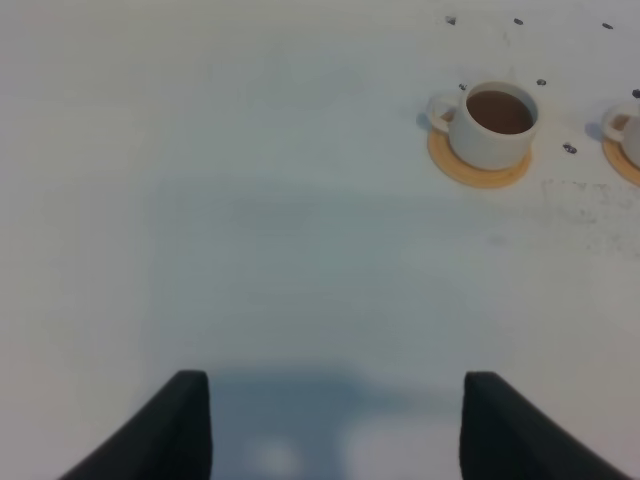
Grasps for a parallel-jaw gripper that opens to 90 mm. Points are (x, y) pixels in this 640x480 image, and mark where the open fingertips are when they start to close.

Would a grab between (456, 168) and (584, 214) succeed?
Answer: No

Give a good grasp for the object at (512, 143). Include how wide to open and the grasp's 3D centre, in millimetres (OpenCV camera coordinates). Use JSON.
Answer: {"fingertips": [[416, 135], [541, 137]], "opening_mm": 88, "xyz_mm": [107, -74, 423]}

